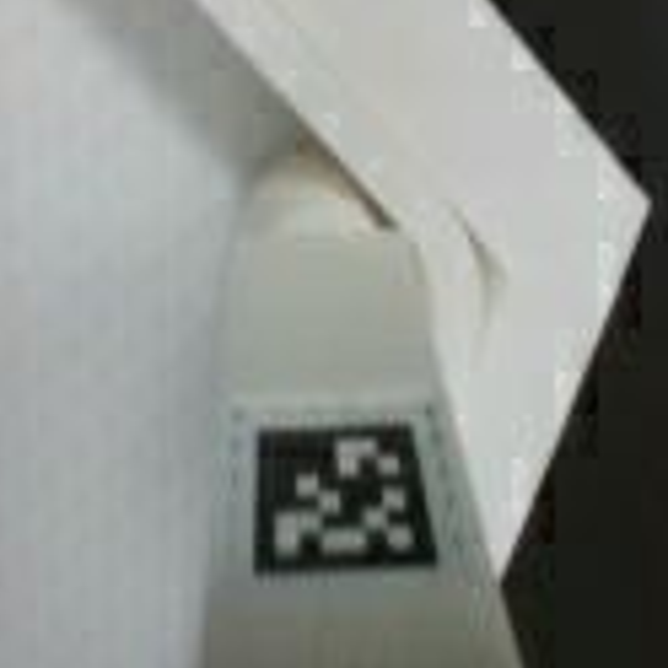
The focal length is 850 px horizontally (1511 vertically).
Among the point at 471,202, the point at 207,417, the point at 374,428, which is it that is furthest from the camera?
the point at 207,417

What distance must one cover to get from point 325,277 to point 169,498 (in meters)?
0.076

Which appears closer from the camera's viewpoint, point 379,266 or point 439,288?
point 379,266

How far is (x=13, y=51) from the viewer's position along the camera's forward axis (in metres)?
0.165

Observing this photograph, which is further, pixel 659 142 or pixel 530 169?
pixel 659 142

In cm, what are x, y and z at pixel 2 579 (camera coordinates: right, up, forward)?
(-7.2, -3.0, 18.3)

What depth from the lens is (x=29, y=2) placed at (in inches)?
6.46

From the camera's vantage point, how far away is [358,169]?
154 mm

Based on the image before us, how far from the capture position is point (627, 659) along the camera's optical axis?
21.5 centimetres

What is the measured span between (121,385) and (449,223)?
73 millimetres

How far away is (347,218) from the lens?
156mm

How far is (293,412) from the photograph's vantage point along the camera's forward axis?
9.7cm

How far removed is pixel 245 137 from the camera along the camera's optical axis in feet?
0.575

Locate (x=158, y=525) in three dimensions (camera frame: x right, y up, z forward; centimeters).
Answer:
(-3.9, -2.4, 18.7)

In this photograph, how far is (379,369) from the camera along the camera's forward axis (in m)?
0.104

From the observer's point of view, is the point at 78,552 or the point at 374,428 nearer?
the point at 374,428

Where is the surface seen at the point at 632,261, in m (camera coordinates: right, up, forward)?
(0.068, 0.009, 0.196)

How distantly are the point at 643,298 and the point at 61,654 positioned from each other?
0.458ft

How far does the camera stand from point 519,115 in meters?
0.156

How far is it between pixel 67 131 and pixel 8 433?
39 mm

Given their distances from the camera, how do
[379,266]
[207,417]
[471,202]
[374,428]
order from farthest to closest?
[207,417] > [471,202] > [379,266] > [374,428]
